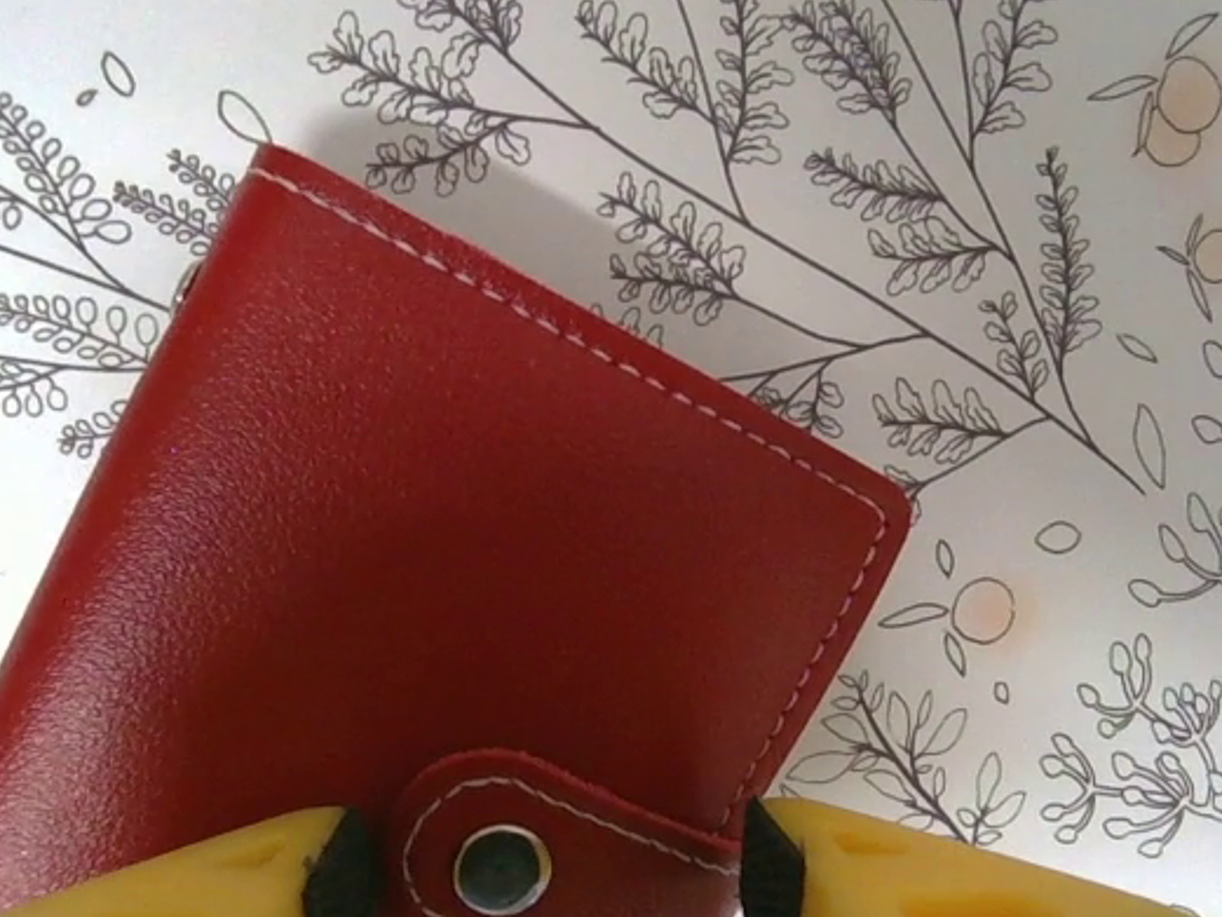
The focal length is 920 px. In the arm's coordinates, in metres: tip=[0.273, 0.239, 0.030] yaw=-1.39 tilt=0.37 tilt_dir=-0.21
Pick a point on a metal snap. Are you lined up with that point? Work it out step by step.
Metal snap: pixel (503, 871)
Going straight down, the gripper lands at: (555, 843)
Offset right in the picture ~ -0.005 m
Offset up in the picture ~ -0.001 m
Picture right, in the arm's axes = (cos(yaw), sin(yaw)) = (cos(-1.39), sin(-1.39)) = (0.180, -0.984)
Picture up, in the arm's axes = (-sin(yaw), cos(yaw)) = (0.984, 0.180)
Move = offset right * picture right + offset up * picture up = -0.005 * (0.180, -0.984) + (-0.001) * (0.984, 0.180) = (-0.002, 0.005) m
New position = tip + move = (0.273, 0.239) + (-0.002, 0.005) = (0.271, 0.244) m
Length of the move = sqrt((-0.002)**2 + 0.005**2) = 0.005 m
Lined up (within 0.02 m)? 0.005 < 0.02, so yes
